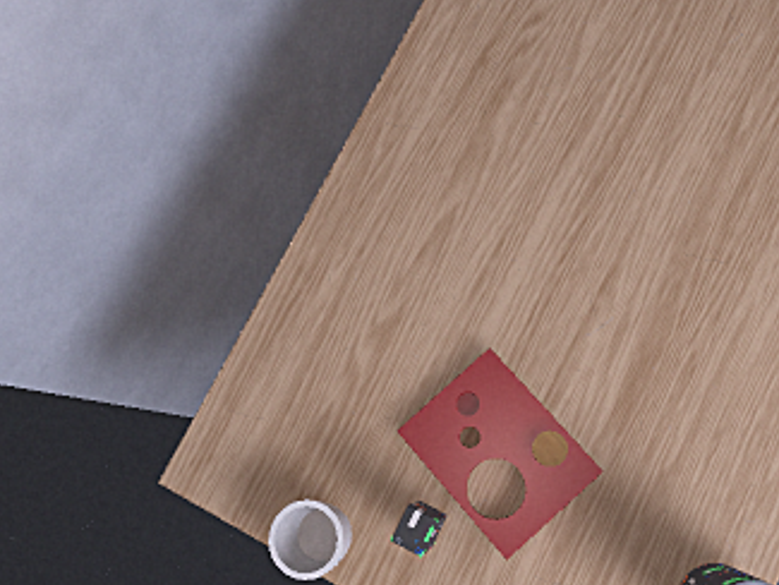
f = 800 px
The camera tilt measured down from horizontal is 74 deg.
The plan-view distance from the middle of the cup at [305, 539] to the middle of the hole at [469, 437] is 16 centimeters.
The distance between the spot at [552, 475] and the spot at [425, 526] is 13 centimeters.
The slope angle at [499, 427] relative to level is 0 deg.
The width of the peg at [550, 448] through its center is 3 centimeters.
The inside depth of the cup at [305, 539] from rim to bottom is 6 centimeters.
